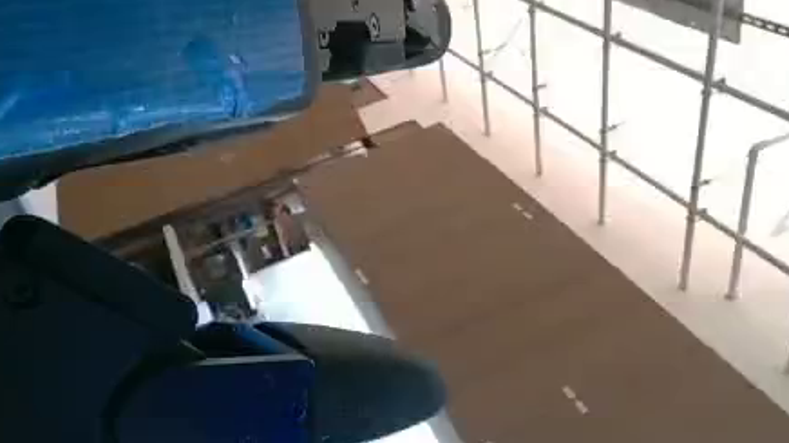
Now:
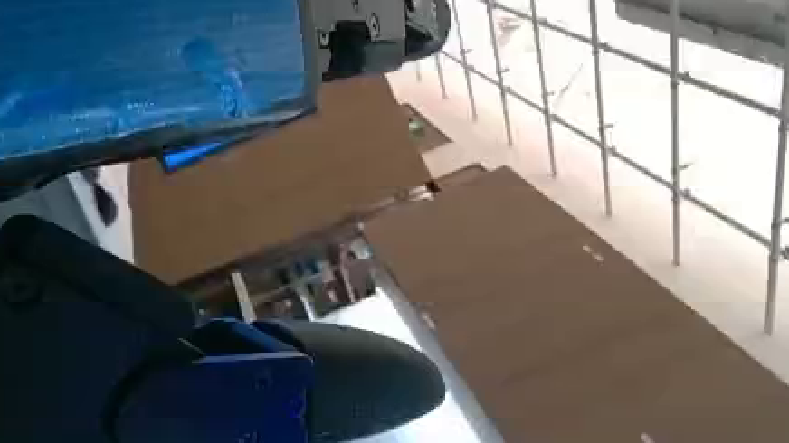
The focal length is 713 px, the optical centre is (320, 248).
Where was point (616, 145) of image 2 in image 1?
[548, 106]
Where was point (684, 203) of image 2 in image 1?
[611, 164]
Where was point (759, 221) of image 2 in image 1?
[679, 183]
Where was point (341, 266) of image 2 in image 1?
[275, 221]
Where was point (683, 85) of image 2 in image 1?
[614, 48]
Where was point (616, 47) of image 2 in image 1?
[551, 7]
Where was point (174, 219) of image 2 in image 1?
[103, 170]
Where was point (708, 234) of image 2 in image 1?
[631, 194]
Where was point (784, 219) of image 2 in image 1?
[703, 181]
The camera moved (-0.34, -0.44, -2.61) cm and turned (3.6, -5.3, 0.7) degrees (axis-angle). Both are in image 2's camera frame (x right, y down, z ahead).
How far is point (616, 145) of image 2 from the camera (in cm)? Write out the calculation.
In image 1: (548, 106)
Lens distortion: small
Without the rotation = (548, 106) rotated by (-3.6, 5.3, -0.7) degrees = (619, 145)
Parallax in x = 619 - 616 = 3 px, too small to triangulate
Depth ≈ 378.2 cm
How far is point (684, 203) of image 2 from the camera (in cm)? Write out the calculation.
In image 1: (611, 164)
Lens distortion: small
Without the rotation = (611, 164) rotated by (-3.6, 5.3, -0.7) degrees = (688, 202)
Parallax in x = 688 - 684 = 4 px, too small to triangulate
Depth ≈ 345.2 cm
